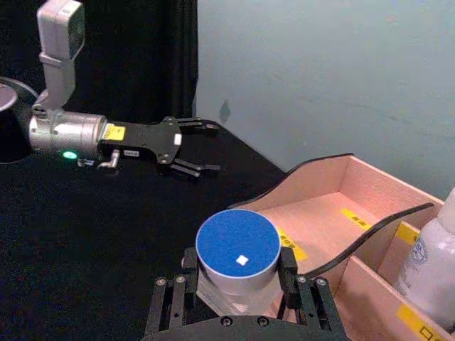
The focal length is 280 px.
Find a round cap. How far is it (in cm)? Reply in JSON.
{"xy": [237, 241], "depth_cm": 15.3}
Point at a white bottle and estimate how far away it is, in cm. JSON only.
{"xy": [425, 280], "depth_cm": 19.3}
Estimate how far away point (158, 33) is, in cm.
90.3
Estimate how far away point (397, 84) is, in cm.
38.7
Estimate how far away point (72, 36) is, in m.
0.25
